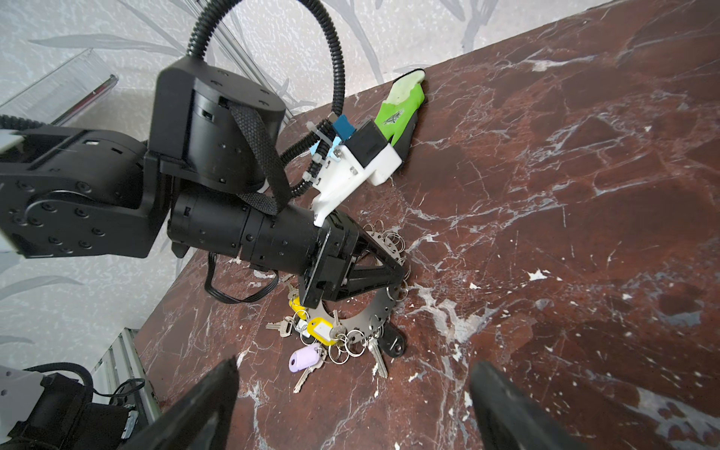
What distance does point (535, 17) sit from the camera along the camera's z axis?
0.407 meters

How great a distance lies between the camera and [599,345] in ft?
0.564

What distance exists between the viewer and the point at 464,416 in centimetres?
18.9

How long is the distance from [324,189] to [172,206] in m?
0.109

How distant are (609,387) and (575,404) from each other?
0.022 metres

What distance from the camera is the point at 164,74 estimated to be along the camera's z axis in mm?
132

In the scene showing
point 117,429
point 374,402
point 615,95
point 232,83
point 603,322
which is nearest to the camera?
point 232,83

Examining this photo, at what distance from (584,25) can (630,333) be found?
387mm

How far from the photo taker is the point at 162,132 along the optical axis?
0.479ft

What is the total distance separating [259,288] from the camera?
1.368 feet

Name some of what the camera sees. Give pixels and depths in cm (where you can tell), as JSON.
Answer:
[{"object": "keyring", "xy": [375, 311]}, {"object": "yellow tag", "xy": [319, 329], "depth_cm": 28.7}, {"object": "lilac tag", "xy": [304, 358], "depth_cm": 28.9}]

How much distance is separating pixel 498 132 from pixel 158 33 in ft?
2.648

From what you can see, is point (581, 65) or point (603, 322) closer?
point (603, 322)

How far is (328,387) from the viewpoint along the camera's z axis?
0.260 meters

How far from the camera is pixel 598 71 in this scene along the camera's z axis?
0.955 feet

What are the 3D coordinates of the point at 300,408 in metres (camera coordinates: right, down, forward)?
(-0.051, 0.177, 0.264)

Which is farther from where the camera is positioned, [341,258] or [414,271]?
[414,271]

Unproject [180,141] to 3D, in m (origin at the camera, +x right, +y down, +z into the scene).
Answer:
(-0.100, -0.047, 0.150)
